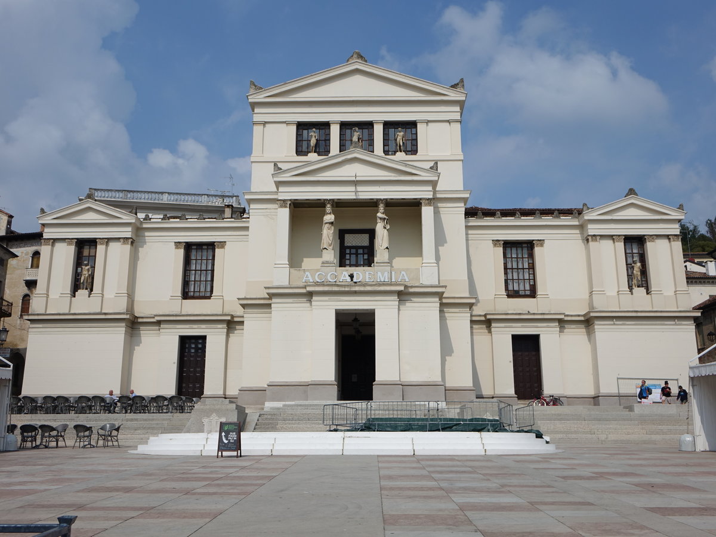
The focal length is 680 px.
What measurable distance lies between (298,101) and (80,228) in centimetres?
1408

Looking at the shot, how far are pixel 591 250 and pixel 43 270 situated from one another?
98.5 feet

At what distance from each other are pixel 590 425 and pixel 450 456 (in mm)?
10361

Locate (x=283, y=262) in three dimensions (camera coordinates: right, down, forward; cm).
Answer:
(-366, -31, 3312)

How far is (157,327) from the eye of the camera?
37000 millimetres

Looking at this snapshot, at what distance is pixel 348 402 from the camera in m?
28.6

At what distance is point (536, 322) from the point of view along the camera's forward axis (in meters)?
36.2

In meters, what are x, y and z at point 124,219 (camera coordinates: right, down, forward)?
(-12.98, -2.70, 37.69)

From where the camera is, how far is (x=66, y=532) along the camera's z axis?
4.84 metres

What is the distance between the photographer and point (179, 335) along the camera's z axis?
119 feet

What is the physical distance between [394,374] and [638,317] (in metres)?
13.9

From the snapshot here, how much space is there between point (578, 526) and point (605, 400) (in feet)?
94.3

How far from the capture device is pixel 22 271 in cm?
5512

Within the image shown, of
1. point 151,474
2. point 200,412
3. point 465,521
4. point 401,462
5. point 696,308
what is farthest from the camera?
point 696,308

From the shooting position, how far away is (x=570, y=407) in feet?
95.5

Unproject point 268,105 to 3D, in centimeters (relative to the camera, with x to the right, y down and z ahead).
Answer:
(-498, -908, 3788)

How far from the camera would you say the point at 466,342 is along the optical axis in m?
34.0

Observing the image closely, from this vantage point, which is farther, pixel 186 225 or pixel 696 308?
pixel 696 308

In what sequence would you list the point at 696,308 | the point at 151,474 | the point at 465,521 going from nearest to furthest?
the point at 465,521
the point at 151,474
the point at 696,308

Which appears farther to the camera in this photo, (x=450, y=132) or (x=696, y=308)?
(x=696, y=308)

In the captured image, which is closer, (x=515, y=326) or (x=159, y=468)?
(x=159, y=468)

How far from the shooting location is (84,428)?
2364 centimetres

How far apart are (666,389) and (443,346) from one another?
35.6 ft
